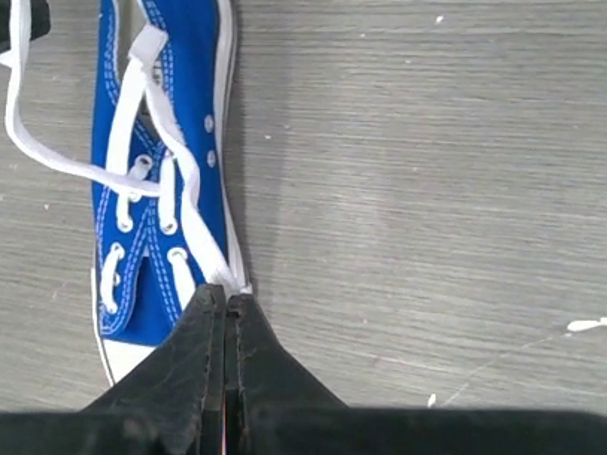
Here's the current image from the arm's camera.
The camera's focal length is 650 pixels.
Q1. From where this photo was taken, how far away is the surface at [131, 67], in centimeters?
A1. 28.2 centimeters

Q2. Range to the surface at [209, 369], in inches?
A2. 3.7 inches

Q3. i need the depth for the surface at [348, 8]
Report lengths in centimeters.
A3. 32.8 centimeters

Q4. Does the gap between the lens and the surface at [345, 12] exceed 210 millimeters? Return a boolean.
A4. true

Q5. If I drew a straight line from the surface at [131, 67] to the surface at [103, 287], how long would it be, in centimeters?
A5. 12.0 centimeters

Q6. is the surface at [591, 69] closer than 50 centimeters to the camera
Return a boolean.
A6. true

